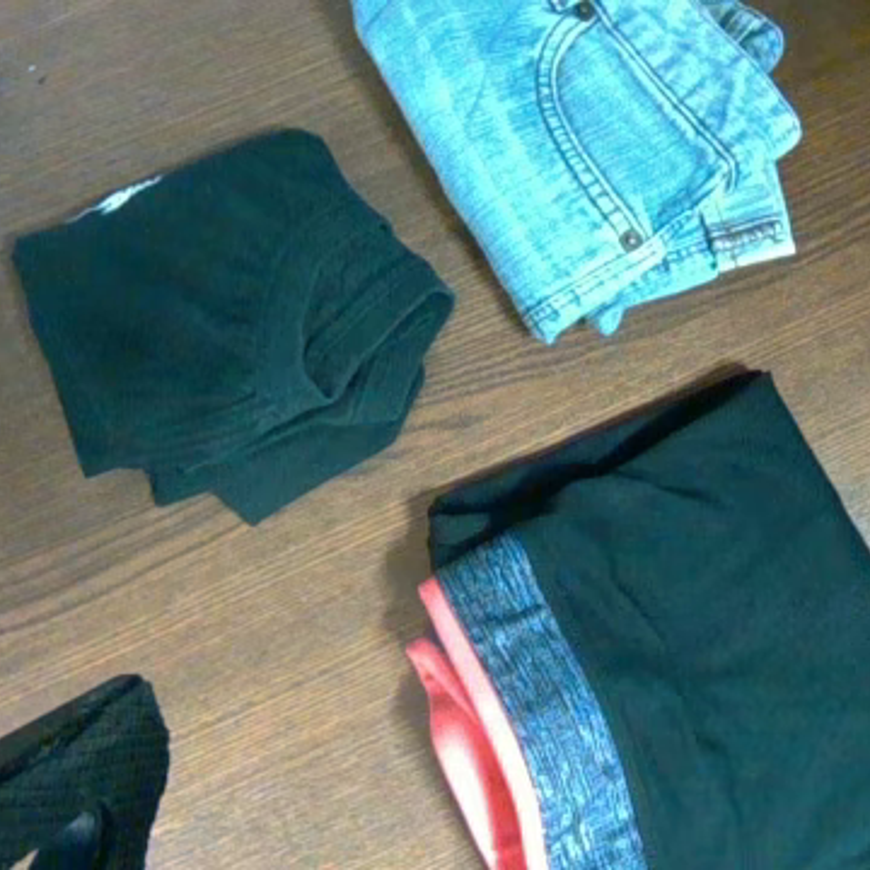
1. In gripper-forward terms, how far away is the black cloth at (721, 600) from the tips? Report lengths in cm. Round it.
21 centimetres
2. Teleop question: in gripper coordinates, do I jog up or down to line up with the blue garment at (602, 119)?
Up
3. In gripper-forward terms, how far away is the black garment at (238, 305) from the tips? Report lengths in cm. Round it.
26 centimetres
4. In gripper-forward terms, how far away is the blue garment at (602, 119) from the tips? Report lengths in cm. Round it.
31 centimetres
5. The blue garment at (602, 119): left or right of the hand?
Right
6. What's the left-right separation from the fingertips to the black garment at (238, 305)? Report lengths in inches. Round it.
5 inches left
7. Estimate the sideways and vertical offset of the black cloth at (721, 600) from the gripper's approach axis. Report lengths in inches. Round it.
3 inches right, then 5 inches down
